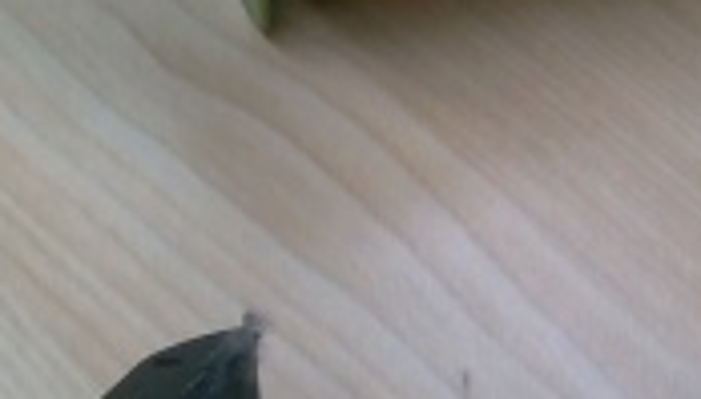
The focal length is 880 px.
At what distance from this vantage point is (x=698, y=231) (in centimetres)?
19.4

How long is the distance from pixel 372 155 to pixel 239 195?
31mm

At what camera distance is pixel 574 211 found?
195mm

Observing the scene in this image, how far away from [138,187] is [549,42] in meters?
0.105

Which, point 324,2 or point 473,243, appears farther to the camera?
point 324,2

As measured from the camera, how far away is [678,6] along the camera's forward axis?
233mm

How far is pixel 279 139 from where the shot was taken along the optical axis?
0.203 meters

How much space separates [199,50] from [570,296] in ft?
0.335

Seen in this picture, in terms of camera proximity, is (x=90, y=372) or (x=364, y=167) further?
(x=364, y=167)

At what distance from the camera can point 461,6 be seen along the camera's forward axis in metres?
0.228

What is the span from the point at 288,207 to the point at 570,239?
2.43 inches

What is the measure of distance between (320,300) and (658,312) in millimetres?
73

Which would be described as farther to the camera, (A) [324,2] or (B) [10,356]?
(A) [324,2]

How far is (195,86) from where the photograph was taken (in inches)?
8.27

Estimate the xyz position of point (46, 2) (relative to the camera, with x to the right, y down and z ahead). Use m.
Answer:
(-0.067, -0.044, 0.222)

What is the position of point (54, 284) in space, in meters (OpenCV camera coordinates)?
(-0.056, 0.017, 0.183)

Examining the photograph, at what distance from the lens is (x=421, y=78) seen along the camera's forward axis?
215mm

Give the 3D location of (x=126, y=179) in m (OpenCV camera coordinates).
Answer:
(-0.045, -0.003, 0.196)

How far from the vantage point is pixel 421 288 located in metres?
0.184

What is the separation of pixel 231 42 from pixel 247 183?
0.039 m

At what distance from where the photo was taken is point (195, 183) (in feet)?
0.643
